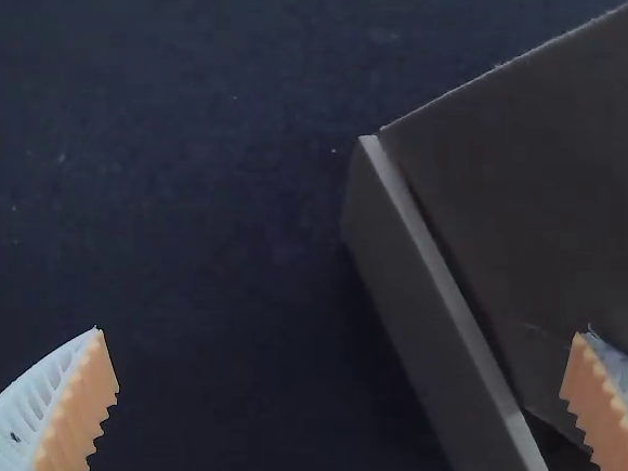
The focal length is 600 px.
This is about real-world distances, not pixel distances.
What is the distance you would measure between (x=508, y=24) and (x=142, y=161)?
0.223 meters

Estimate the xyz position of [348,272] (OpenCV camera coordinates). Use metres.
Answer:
(0.015, 0.016, 0.259)

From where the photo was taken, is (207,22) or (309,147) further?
(207,22)

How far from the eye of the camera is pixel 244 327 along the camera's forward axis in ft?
0.816

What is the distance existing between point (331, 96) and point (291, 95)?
0.020 meters

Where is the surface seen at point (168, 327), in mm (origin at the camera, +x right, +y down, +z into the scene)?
(-63, 39, 248)

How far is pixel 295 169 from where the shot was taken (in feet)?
0.912

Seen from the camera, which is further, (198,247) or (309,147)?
(309,147)

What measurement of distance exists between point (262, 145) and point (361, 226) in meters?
0.080

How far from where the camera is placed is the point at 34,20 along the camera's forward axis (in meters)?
0.316

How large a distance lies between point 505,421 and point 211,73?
0.227m

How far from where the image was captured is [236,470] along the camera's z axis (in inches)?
8.88

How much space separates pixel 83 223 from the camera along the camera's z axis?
0.868 ft

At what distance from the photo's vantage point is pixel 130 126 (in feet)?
0.936

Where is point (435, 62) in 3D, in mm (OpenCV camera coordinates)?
(65, -94, 307)

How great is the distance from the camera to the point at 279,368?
243 millimetres

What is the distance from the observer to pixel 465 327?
164mm

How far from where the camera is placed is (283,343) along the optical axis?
0.809 ft

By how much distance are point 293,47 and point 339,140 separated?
6.4 cm

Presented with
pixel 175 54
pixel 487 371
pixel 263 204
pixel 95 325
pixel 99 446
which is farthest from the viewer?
pixel 175 54

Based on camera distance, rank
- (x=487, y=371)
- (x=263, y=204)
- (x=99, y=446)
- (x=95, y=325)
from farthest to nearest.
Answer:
(x=263, y=204) → (x=95, y=325) → (x=99, y=446) → (x=487, y=371)

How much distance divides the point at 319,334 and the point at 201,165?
0.319 feet

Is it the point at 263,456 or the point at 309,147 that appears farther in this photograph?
the point at 309,147
